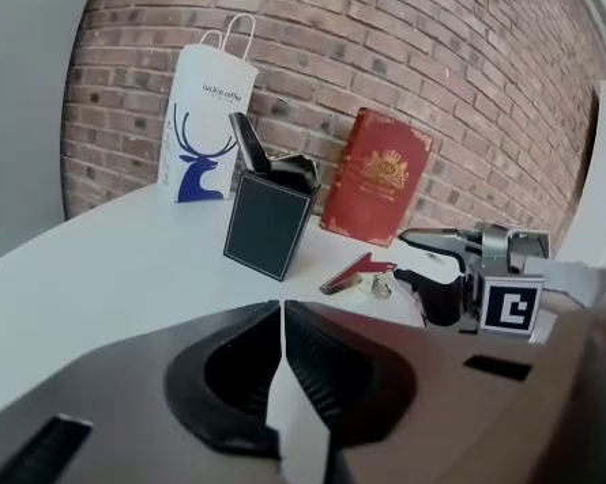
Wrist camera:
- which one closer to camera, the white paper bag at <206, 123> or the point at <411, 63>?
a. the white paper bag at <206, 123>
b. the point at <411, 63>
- a
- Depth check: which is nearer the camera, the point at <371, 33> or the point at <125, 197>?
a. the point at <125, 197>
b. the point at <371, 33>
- a
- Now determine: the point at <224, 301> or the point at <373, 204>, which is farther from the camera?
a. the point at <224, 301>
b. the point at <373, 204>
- b
